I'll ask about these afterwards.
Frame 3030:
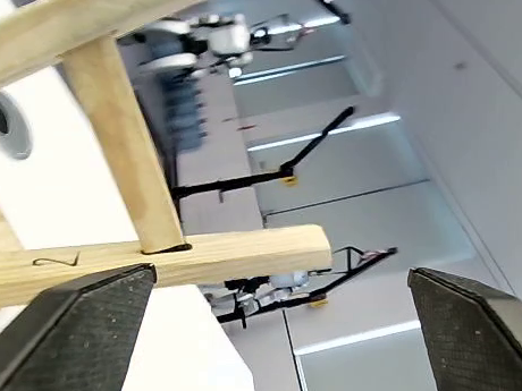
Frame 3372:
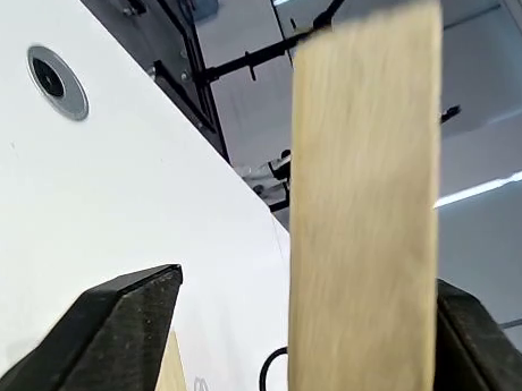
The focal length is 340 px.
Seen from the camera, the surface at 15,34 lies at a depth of 11 inches.
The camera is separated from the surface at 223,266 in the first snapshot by 6 inches.
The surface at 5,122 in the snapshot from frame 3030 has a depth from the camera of 12 inches.
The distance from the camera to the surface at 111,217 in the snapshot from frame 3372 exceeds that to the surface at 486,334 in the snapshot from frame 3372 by 10 inches.
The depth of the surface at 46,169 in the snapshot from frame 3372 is 10 inches.
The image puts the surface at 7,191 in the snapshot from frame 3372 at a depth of 9 inches.
